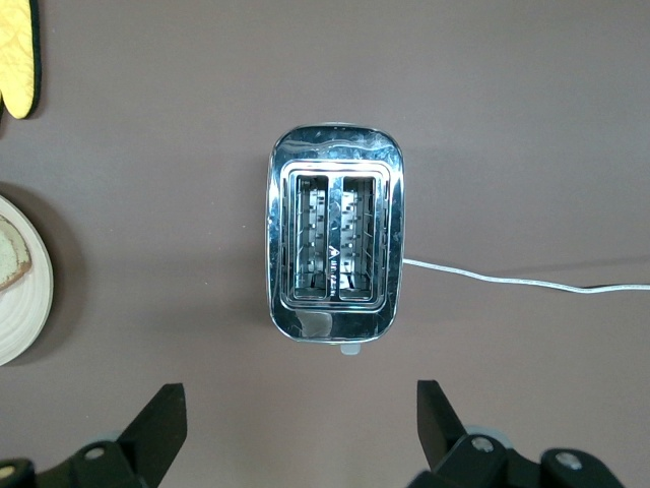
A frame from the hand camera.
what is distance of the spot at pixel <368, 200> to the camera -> 496 mm
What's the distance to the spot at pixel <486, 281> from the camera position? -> 622 mm
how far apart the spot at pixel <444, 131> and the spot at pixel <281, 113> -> 248 mm
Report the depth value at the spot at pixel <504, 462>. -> 98 mm
